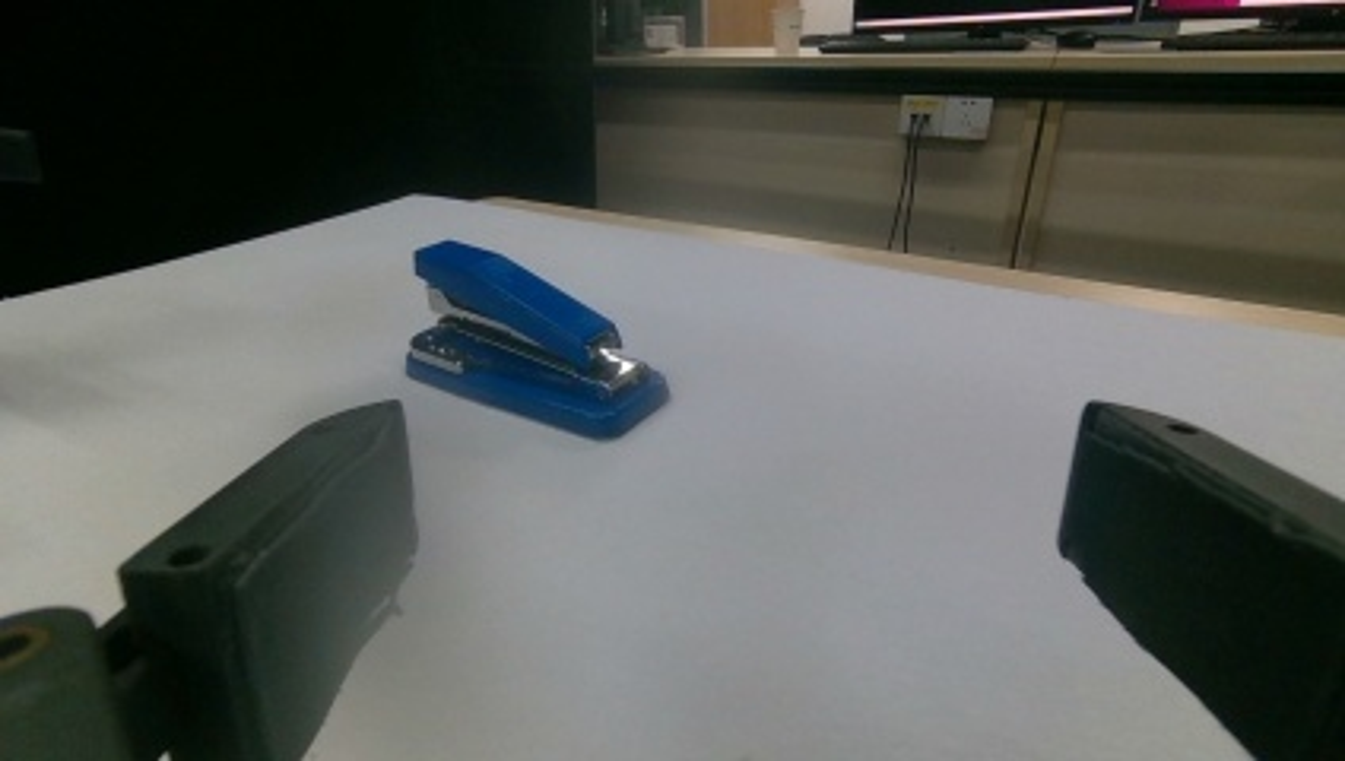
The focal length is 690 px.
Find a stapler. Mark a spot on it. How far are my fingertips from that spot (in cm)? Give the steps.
Where the fingertips would meet: pixel (726, 419), depth: about 11.2 cm
Stapler: pixel (515, 353), depth: about 31.4 cm
Forward = object depth - fingertip depth = 31.4 - 11.2 = 20.2 cm
Right of the fingertips: about -8.0 cm
Down from the fingertips: about -1.8 cm
Straight-line distance = sqrt(forward^2 + right^2 + down^2) = sqrt(20.2^2 + (-8.0)^2 + (-1.8)^2) = 21.8 cm
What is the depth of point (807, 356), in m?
0.344
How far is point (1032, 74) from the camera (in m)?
1.286
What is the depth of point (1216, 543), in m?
0.062
